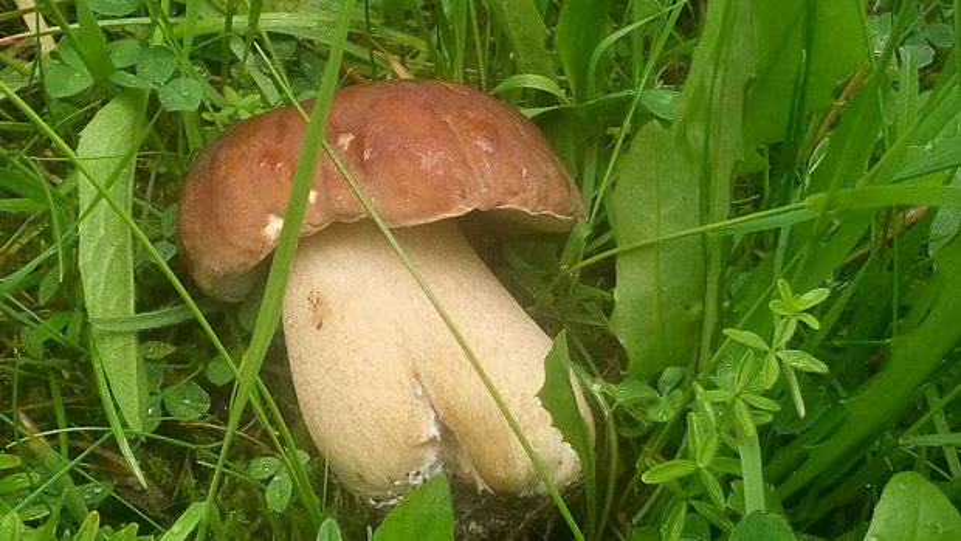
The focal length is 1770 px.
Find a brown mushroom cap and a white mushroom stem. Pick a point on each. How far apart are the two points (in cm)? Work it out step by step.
Brown mushroom cap: at (383, 158), depth: about 47.3 cm
White mushroom stem: at (414, 363), depth: about 48.7 cm
Offset across the image: about 5.6 cm
Depth offset = 48.7 - 47.3 = 1.4 cm
Straight-line distance = sqrt(offset across the image^2 + depth offset^2) = sqrt(5.6^2 + 1.4^2) = 5.8 cm
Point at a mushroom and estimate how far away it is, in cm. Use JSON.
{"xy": [374, 298], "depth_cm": 49.2}
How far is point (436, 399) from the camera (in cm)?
48.7
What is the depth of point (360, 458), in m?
0.49
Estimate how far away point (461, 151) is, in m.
0.48
